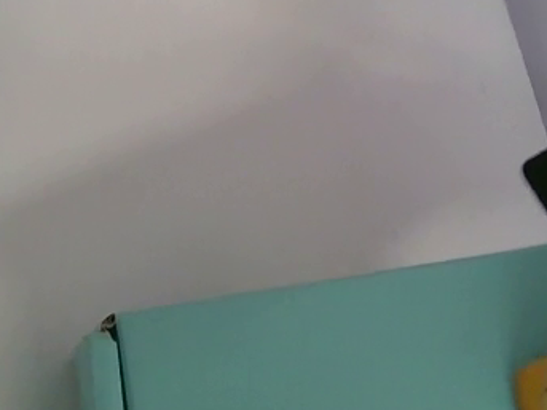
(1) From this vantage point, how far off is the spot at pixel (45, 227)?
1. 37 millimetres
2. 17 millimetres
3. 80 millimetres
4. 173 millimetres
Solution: 4. 173 millimetres
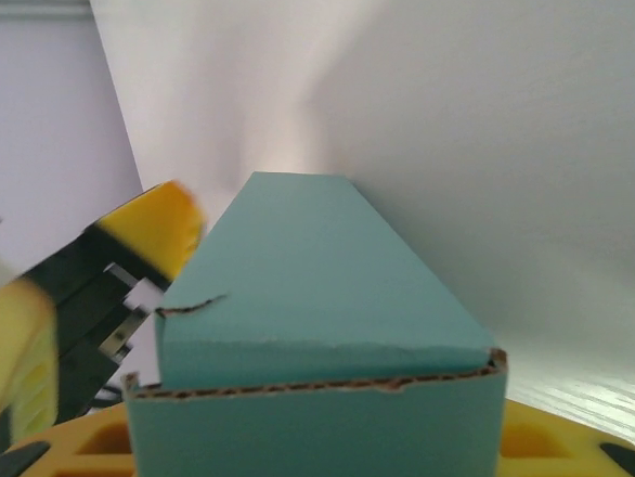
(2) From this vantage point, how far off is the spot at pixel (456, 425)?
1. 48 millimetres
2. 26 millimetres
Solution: 1. 48 millimetres
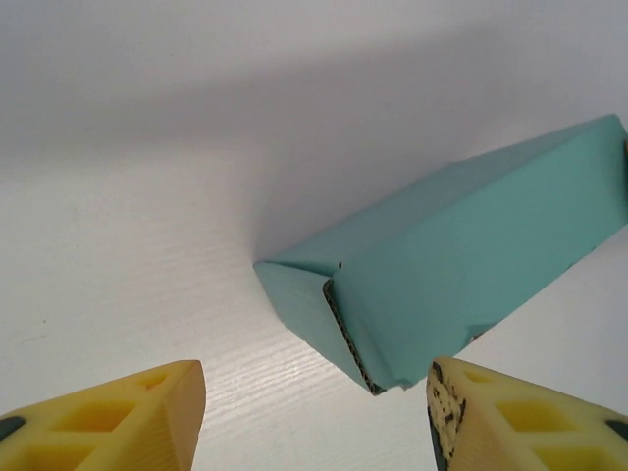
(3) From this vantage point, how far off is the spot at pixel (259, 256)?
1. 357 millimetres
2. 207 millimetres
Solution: 2. 207 millimetres
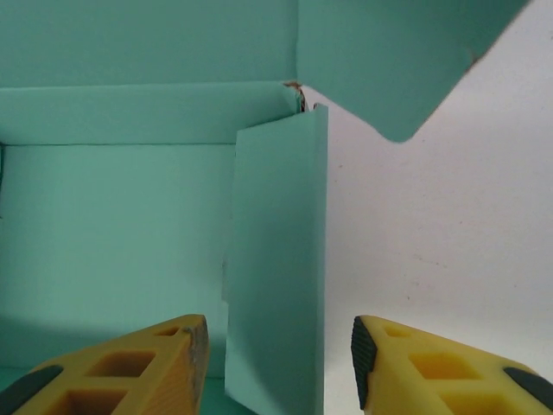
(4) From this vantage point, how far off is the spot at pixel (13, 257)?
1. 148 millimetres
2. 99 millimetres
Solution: 1. 148 millimetres
